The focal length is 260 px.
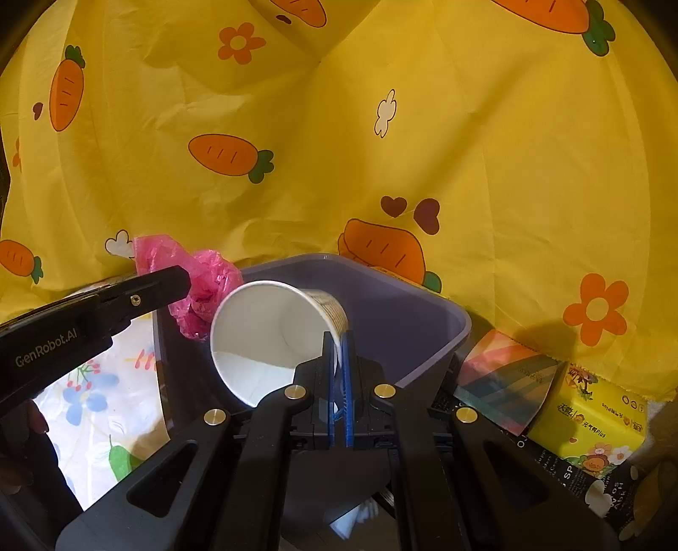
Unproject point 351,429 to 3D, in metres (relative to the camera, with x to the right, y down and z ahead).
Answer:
(0.004, 0.044, 0.067)

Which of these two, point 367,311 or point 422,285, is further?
point 422,285

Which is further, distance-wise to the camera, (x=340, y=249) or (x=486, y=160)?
(x=340, y=249)

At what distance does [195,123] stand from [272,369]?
0.459 meters

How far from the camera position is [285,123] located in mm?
424

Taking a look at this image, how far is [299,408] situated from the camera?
0.073 meters

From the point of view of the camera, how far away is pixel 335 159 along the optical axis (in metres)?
0.422

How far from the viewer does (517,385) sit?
0.700 feet

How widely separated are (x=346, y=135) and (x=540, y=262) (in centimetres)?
33.9

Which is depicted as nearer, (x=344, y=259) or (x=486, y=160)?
(x=486, y=160)

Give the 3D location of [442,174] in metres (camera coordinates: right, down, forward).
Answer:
(0.129, -0.127, 0.287)

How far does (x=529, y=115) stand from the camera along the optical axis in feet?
0.557

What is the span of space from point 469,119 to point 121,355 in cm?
50.3

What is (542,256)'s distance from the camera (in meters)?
0.218

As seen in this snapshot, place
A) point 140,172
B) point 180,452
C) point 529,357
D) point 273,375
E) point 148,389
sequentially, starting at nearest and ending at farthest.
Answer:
point 180,452 < point 273,375 < point 148,389 < point 529,357 < point 140,172

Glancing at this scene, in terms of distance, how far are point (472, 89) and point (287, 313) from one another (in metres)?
0.291

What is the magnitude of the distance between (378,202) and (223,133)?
312mm

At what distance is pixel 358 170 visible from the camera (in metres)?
0.379

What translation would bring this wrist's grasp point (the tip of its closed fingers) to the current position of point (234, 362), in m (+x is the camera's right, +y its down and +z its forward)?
(-0.057, 0.010, 0.001)

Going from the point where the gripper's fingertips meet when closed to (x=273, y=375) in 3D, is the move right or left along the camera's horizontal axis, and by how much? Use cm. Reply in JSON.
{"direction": "left", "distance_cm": 3.7}

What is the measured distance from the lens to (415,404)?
0.071m

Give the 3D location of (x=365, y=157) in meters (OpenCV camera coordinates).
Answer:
(0.043, -0.179, 0.359)

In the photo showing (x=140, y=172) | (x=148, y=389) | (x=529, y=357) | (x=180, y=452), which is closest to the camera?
(x=180, y=452)

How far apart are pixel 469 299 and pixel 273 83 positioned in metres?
0.488

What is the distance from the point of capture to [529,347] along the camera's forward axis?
0.254 meters

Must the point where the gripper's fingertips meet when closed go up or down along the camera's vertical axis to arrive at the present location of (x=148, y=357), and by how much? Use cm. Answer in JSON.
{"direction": "down", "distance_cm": 5.9}

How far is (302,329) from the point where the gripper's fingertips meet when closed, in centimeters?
2.8
